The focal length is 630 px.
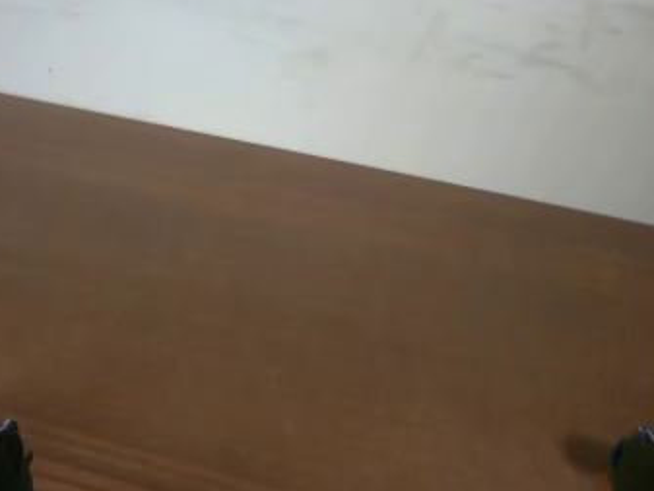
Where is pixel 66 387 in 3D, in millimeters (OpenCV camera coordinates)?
(-137, 74, 332)

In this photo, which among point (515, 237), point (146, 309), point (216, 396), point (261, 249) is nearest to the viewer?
point (216, 396)

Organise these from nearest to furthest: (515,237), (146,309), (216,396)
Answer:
(216,396)
(146,309)
(515,237)

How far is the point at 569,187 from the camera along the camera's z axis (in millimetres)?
623

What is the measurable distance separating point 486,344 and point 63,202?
0.336 meters

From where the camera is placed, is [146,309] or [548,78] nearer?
[146,309]

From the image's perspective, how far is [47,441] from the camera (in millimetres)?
300

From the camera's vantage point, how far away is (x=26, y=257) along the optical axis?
0.425 m

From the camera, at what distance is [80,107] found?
65.3 cm

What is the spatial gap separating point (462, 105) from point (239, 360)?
35.1cm

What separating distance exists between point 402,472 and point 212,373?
118 millimetres

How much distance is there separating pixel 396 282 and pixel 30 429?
26.3 cm

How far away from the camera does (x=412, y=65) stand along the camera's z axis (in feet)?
1.910

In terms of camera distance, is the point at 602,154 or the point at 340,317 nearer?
the point at 340,317

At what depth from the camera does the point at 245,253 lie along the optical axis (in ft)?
1.550

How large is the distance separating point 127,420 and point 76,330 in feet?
0.259

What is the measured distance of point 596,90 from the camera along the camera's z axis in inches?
22.44

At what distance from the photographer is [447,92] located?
591mm

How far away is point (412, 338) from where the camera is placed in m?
0.414

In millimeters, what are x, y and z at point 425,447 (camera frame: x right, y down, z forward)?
(52, 106, 335)

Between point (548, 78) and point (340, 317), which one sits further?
point (548, 78)

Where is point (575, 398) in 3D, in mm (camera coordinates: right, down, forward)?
(152, 93, 388)

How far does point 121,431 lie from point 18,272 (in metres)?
0.159
